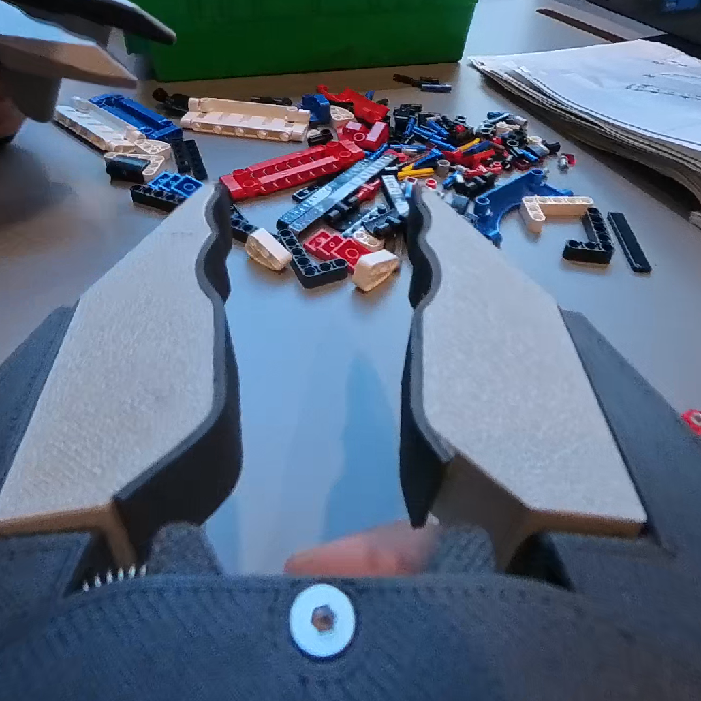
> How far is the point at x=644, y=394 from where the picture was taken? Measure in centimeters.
approximately 8.3 centimeters
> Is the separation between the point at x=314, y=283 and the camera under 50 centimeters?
yes
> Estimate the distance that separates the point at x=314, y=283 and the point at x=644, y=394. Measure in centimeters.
approximately 18.8 centimeters
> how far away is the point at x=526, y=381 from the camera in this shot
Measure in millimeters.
approximately 83 millimeters
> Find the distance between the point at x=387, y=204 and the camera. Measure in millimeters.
approximately 305 millimeters
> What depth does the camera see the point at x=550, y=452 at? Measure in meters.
approximately 0.075 meters
